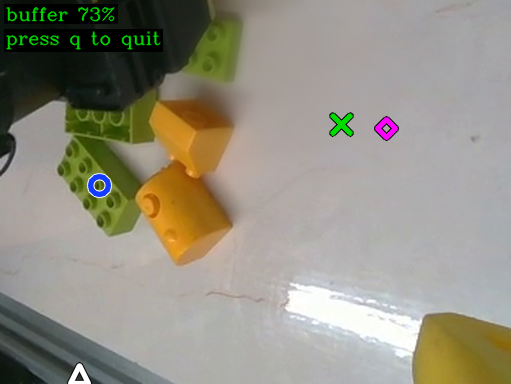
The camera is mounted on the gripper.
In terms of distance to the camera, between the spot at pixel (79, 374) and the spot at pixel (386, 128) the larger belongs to the spot at pixel (79, 374).
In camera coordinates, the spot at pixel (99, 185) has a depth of 345 millimeters.
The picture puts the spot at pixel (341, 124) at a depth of 269 millimeters.
